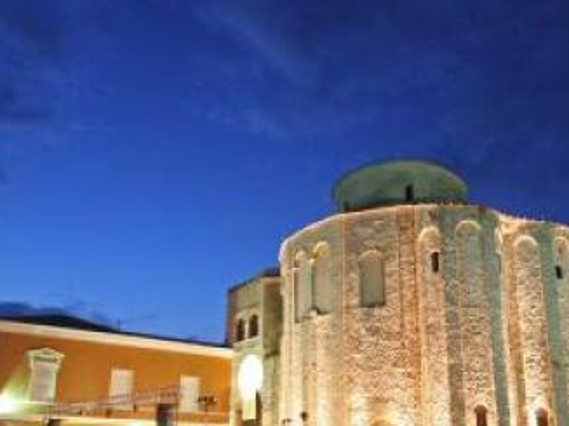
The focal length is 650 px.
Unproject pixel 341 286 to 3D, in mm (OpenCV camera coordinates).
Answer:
(2355, 3050, 27069)

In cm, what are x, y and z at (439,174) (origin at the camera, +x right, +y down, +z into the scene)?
(720, -174, 3118)

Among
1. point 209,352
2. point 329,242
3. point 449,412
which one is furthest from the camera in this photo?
point 209,352

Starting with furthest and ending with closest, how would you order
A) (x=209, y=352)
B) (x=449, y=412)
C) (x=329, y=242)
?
1. (x=209, y=352)
2. (x=329, y=242)
3. (x=449, y=412)

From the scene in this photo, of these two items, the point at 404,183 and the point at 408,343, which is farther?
the point at 404,183

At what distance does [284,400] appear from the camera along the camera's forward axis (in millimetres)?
28288

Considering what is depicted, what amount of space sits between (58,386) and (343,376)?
1284 cm

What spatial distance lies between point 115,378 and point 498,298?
17443mm

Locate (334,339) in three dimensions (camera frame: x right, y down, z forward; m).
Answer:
(2.04, 5.20, 26.52)

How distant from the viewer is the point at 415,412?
24333mm

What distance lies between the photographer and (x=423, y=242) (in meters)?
26.7

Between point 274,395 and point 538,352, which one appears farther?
point 274,395

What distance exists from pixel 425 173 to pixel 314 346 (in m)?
9.79

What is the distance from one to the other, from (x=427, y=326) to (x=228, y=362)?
42.9ft

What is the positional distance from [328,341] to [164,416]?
25.6 feet

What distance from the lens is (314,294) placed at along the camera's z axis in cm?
2843

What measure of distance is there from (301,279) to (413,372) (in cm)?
677

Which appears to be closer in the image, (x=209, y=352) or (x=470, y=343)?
(x=470, y=343)

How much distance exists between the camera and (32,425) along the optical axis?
2706cm

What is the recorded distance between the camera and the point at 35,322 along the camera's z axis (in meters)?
29.5

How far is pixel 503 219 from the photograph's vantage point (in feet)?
92.8

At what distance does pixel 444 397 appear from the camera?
24.1 m

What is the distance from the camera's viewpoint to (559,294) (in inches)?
1111
